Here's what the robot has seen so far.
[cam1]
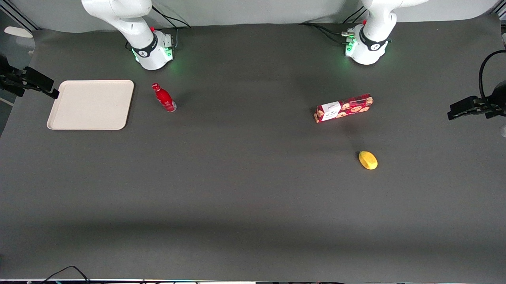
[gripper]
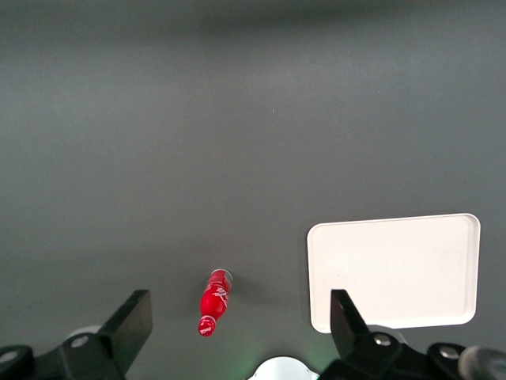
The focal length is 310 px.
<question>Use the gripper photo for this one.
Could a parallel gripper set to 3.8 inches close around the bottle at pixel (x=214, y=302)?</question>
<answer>Yes.</answer>
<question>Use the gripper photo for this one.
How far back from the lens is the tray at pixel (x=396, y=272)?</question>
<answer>27.1 inches.</answer>
